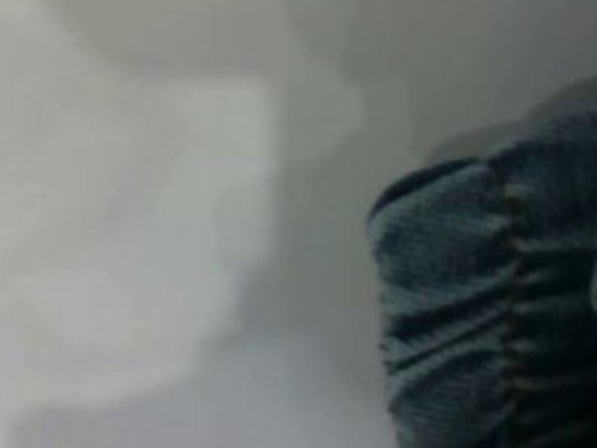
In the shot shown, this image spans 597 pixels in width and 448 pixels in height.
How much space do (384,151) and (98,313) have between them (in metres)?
0.051

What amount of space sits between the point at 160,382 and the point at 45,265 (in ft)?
0.082

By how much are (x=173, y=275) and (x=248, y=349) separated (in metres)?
0.016

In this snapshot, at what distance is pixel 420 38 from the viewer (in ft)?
0.438

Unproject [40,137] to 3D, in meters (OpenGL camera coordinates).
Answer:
(-0.038, 0.013, -0.132)

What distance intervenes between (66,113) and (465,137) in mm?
60

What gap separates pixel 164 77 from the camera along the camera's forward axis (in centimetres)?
13.3

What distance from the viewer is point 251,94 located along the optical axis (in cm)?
13.4

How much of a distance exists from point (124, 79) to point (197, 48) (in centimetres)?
1.2

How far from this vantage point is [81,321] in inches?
5.41

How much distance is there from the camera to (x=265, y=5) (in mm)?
132

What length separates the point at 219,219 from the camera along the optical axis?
0.446 feet

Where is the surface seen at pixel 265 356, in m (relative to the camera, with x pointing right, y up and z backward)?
(-0.005, -0.021, -0.139)

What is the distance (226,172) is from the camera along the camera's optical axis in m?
0.135

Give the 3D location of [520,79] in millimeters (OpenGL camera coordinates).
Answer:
(34, 22, -135)

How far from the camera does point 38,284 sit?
13.6cm

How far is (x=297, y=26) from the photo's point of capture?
5.22 inches
